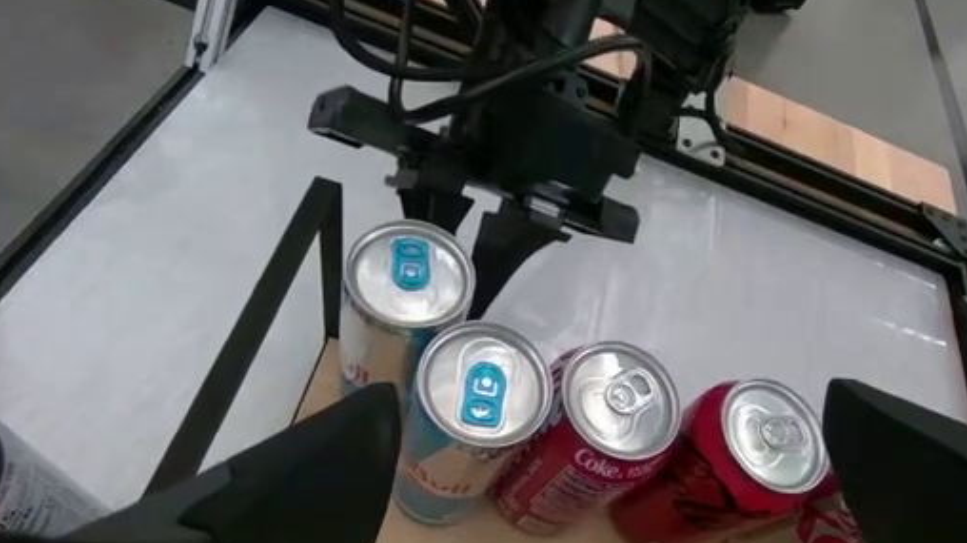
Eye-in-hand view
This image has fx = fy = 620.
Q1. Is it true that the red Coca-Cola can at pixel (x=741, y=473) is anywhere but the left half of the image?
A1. yes

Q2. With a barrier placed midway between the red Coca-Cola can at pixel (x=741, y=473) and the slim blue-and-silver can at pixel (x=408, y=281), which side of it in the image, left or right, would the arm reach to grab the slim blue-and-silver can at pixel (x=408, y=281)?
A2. left

